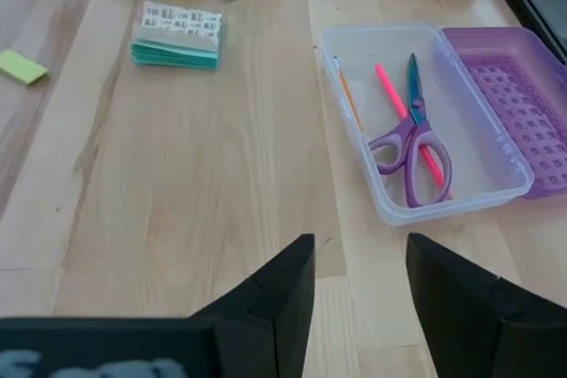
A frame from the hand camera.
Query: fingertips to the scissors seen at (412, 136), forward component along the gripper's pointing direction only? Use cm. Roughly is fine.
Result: It's 21 cm.
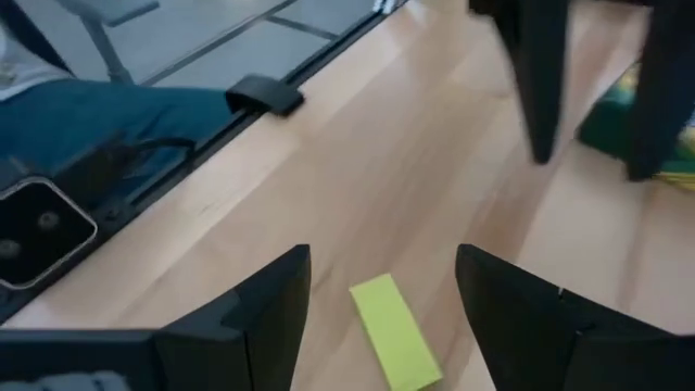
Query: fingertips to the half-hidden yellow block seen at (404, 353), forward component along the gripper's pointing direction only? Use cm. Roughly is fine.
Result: It's 1 cm.
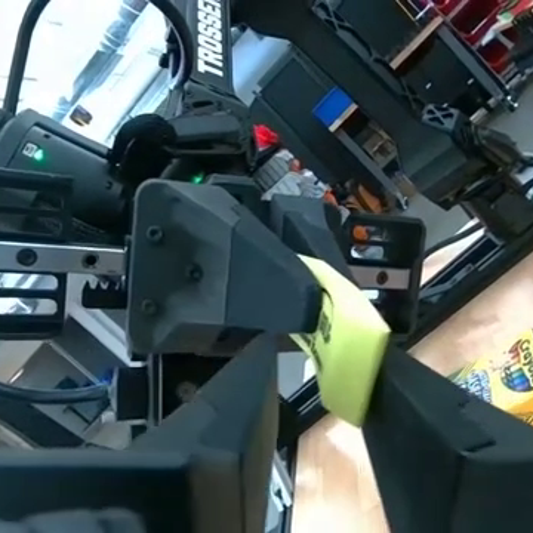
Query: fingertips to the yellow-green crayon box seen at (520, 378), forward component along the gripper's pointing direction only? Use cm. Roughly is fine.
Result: It's 19 cm.
